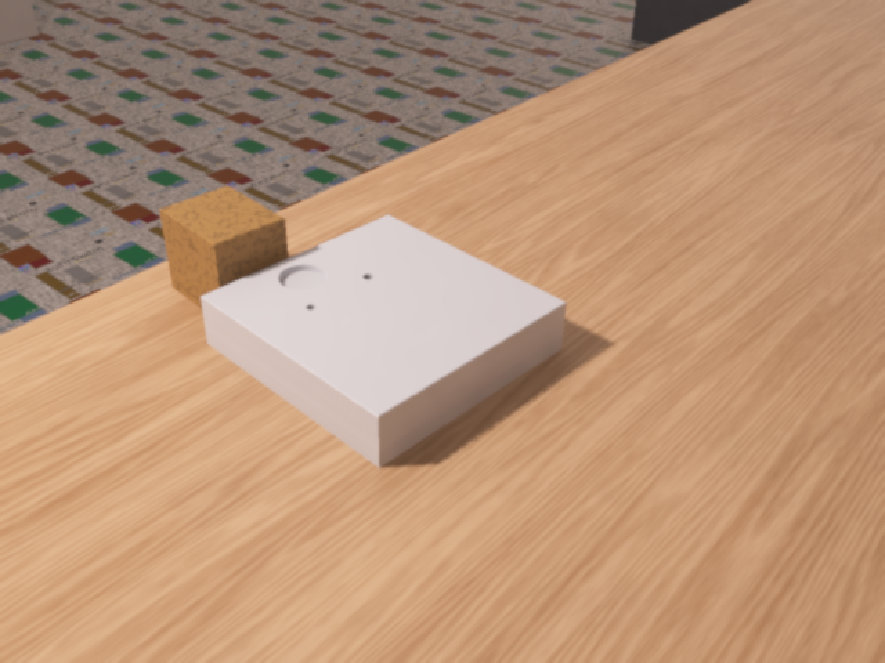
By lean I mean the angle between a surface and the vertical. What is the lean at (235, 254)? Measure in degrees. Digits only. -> 0
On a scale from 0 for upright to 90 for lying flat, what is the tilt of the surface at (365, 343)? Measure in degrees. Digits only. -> 90
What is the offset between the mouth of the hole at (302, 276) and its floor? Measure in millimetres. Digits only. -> 4
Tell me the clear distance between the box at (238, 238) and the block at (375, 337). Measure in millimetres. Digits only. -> 5
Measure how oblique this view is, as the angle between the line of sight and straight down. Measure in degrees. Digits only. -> 55
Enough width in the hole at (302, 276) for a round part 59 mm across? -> No.
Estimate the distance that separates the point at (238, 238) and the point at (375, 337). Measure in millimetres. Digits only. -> 113
